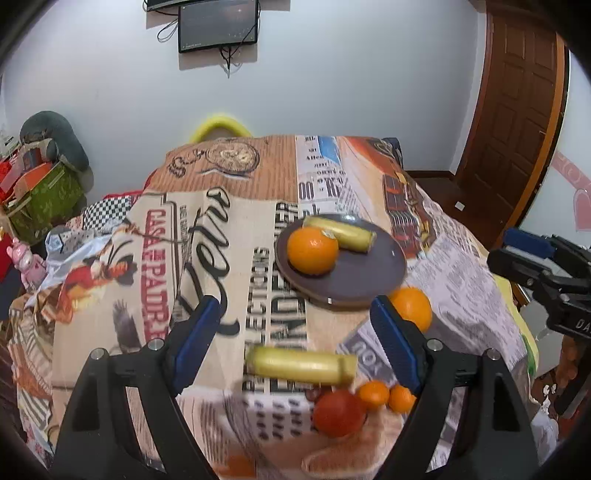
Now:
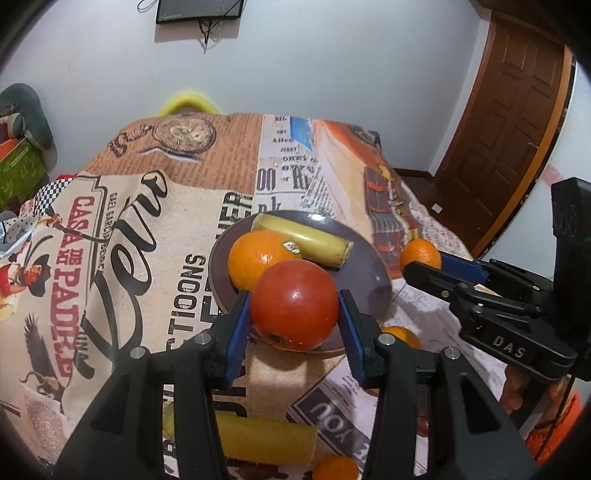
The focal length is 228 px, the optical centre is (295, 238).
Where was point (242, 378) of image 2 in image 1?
[304, 326]
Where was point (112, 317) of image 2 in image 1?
[201, 295]
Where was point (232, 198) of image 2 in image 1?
[282, 206]
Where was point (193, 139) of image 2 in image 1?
[241, 161]
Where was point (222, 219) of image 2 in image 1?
[277, 222]
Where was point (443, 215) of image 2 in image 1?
[466, 212]
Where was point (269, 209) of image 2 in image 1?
[311, 213]
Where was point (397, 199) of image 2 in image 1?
[412, 199]
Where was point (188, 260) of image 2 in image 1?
[256, 252]
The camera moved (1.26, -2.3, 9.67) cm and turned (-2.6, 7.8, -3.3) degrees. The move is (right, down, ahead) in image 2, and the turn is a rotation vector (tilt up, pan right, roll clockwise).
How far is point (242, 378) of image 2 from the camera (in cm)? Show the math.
Match in image 1: (304, 326)
Lens distortion: too large to triangulate
Estimated depth: about 15.4 cm
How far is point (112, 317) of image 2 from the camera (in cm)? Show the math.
Match in image 1: (201, 295)
Lens distortion: too large to triangulate
Estimated depth: about 15.1 cm
